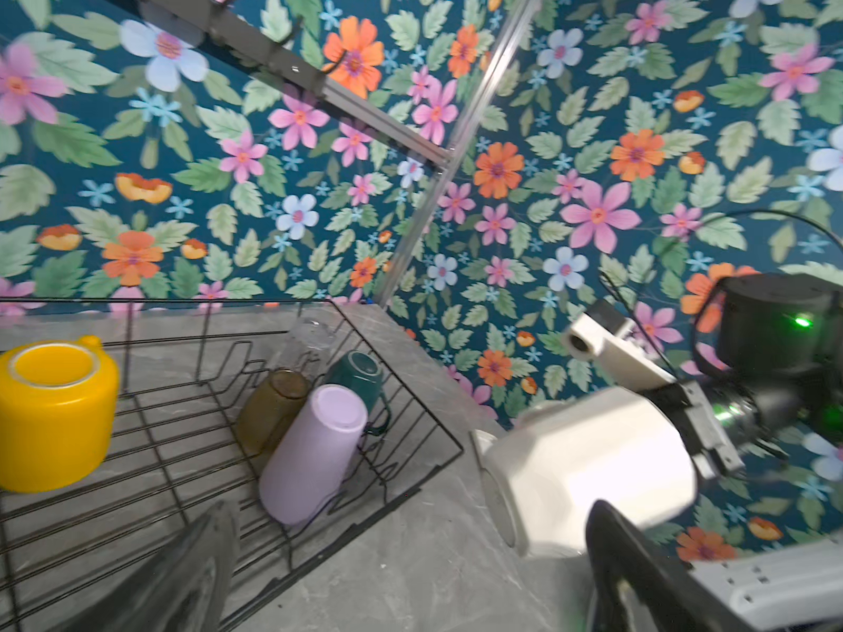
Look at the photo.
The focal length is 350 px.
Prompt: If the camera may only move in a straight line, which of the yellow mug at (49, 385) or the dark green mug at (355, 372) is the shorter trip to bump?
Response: the yellow mug

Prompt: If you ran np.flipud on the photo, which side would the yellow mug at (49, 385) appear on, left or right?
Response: left

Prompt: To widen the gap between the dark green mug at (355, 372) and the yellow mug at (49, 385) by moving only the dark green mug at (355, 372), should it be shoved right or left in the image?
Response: right

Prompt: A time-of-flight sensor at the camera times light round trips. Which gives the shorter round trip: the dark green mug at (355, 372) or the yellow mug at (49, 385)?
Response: the yellow mug

